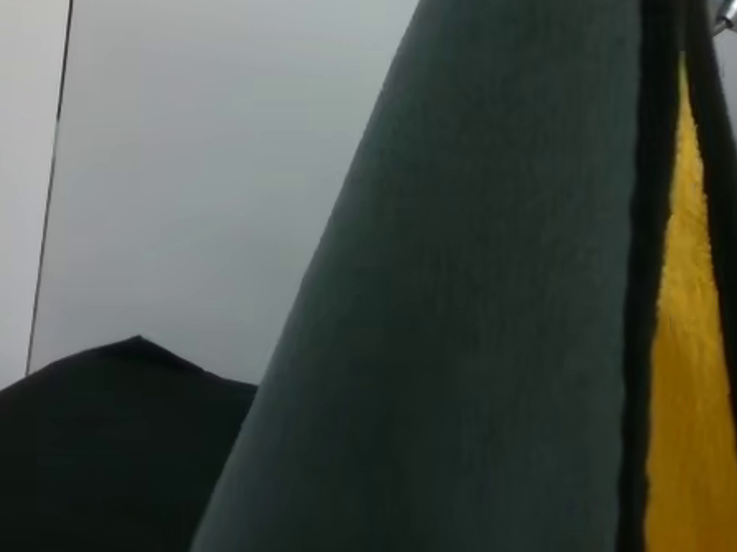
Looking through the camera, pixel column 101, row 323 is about 90.9 cm away.
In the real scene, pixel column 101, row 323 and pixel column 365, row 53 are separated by 34.0 cm, point to point.
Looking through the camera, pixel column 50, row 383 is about 84.0 cm away.
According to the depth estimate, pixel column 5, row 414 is 76.8 cm from the camera.
